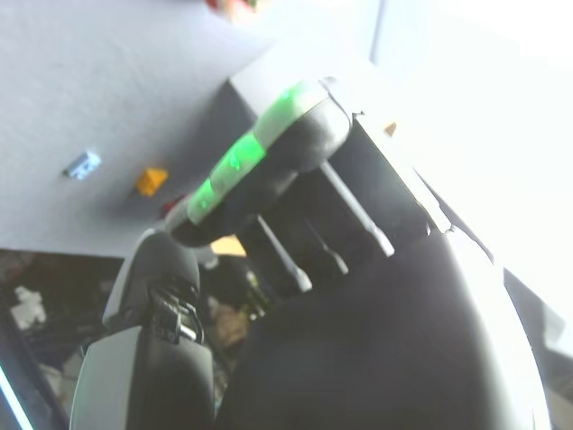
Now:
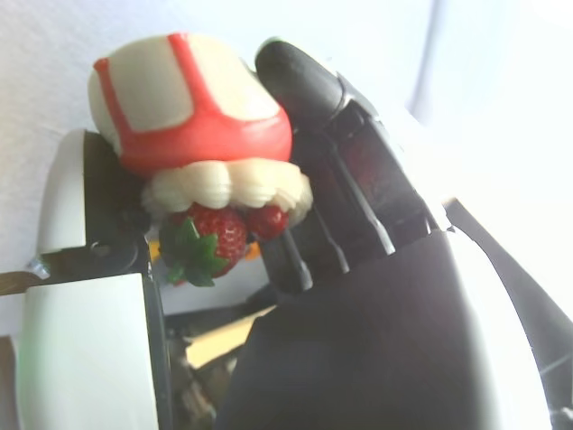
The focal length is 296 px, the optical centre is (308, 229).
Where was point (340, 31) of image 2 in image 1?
[319, 15]
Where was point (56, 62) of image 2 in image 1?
[144, 15]
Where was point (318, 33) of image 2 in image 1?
[304, 15]
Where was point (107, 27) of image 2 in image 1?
out of view
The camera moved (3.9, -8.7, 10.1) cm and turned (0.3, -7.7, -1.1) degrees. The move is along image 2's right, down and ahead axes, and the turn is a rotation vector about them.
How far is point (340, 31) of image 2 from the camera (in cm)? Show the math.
In image 1: (319, 15)
Lens distortion: small
Without the rotation = (319, 15) rotated by (-0.3, 7.7, 1.1) degrees = (363, 15)
Shift in x = 363 - 340 = 23 px
Pixels from centre = 363 - 308 = 55 px
Depth = (focal length · move right - pixels from centre · move ahead) / shift = (296 · 3.9 - 55 · 10.1) / 23 = (1154.4 - 555.5) / 23 = 598.9 / 23 = 26.0 cm
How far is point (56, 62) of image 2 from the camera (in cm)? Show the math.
In image 1: (144, 15)
Lens distortion: too large to triangulate
Depth ≈ 15.8 cm
